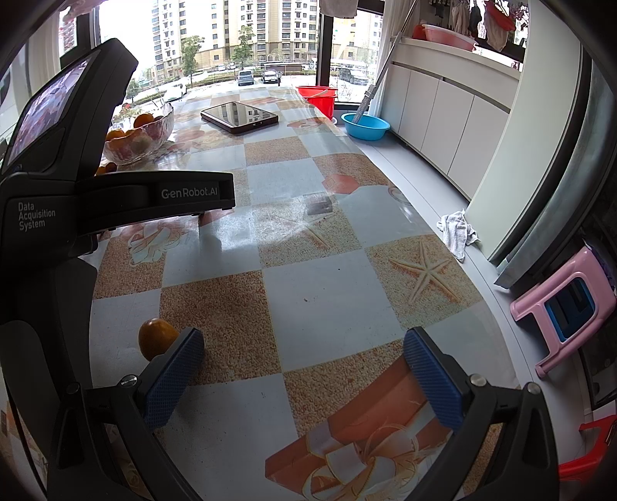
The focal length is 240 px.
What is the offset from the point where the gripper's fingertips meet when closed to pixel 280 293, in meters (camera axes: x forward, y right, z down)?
(0.003, -0.014, -0.020)

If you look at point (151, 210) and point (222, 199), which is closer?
point (151, 210)

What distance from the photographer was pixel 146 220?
0.077 meters

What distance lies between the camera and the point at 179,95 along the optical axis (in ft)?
6.483

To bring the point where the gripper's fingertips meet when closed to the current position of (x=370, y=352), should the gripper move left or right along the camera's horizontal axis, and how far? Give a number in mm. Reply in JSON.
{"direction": "right", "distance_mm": 33}

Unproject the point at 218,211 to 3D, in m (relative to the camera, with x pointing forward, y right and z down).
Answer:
(0.175, -0.065, -0.041)

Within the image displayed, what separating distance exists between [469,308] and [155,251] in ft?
0.709

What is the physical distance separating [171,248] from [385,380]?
0.158 metres

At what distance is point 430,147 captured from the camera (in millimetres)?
1231

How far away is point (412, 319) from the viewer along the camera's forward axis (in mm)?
119

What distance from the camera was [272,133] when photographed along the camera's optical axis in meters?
0.274

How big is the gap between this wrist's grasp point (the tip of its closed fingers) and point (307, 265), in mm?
38

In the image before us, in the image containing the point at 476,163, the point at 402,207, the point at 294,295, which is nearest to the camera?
the point at 294,295

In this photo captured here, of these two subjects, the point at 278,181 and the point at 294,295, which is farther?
the point at 278,181

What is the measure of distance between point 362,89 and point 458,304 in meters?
2.154

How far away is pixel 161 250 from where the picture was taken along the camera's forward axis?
0.151m

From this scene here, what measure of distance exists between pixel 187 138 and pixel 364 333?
337 mm

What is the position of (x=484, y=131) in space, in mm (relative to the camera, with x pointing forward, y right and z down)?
(782, 915, -666)

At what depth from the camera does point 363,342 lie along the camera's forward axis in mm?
112

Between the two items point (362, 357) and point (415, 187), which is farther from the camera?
point (415, 187)

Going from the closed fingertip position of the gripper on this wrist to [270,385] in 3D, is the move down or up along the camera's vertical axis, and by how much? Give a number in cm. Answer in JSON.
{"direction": "down", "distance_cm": 2.1}

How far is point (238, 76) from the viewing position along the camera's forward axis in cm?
198.5

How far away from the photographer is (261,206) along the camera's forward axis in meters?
0.179

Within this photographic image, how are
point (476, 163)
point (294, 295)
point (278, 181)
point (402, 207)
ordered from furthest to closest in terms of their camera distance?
point (476, 163) > point (278, 181) > point (402, 207) > point (294, 295)

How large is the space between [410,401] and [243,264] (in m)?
0.122

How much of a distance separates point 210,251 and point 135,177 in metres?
0.087

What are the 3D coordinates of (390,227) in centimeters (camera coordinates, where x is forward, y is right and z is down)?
(16.1, 6.3, -2.6)
